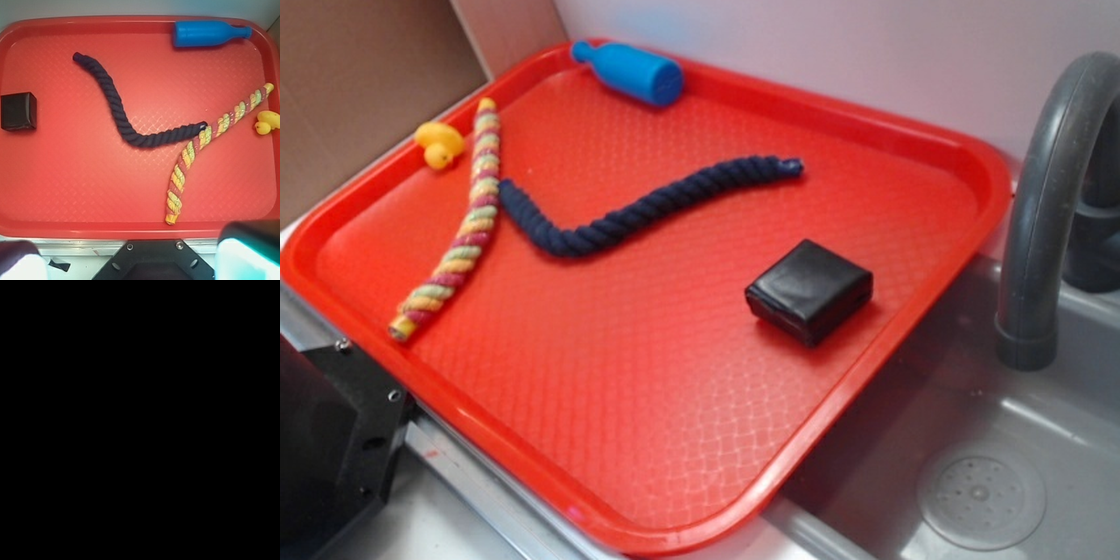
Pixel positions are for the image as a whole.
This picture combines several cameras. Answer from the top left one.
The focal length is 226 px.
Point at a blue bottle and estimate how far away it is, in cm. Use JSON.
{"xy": [207, 33], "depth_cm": 29.2}
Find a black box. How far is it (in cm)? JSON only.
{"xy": [18, 110], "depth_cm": 27.6}
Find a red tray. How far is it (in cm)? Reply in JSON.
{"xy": [65, 188], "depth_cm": 28.9}
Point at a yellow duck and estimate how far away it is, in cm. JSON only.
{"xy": [267, 123], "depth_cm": 28.5}
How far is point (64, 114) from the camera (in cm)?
29.8
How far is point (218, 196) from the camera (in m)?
0.29
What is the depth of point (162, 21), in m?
0.30
